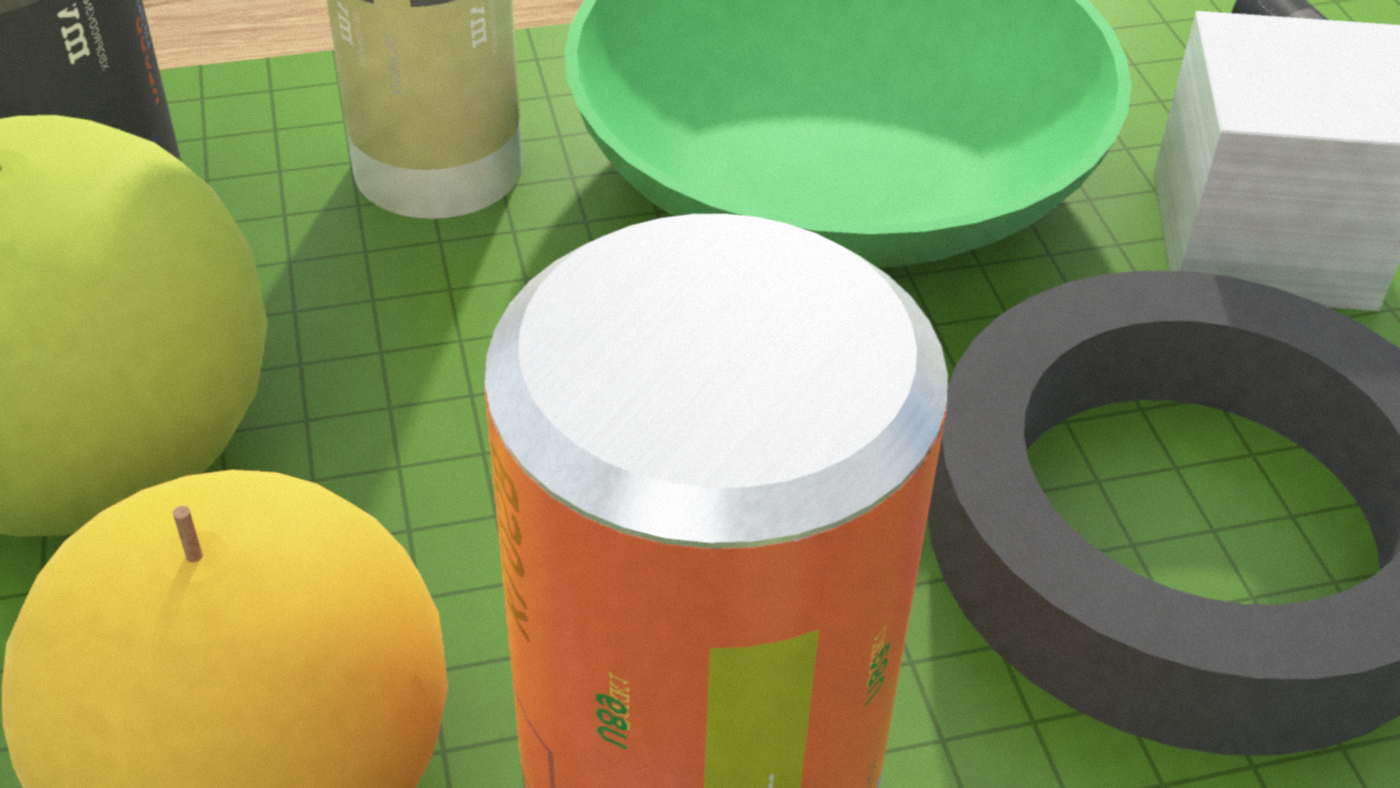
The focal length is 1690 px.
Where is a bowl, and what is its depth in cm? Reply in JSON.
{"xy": [853, 112], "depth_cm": 44.4}
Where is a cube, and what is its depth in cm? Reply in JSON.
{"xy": [1286, 156], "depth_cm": 37.0}
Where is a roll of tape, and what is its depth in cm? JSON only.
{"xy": [1127, 619], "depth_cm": 30.2}
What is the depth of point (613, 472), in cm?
17.7
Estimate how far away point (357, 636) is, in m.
0.26
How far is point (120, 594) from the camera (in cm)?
25.2
